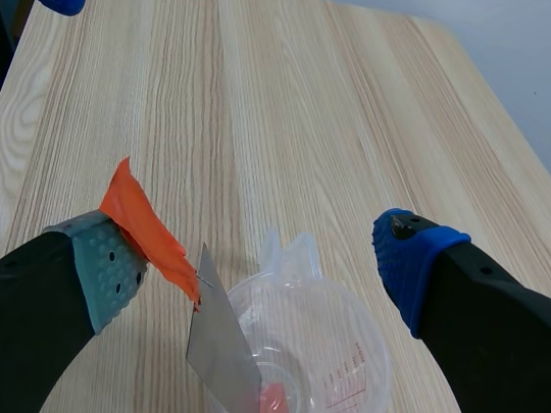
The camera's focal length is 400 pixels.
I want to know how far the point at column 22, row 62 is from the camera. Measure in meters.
0.389 m
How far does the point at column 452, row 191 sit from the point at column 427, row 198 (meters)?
0.038 m
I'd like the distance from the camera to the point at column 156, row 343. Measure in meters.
0.267 m
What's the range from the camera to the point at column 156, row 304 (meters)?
0.282 m
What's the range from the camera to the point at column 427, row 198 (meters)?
0.402 m
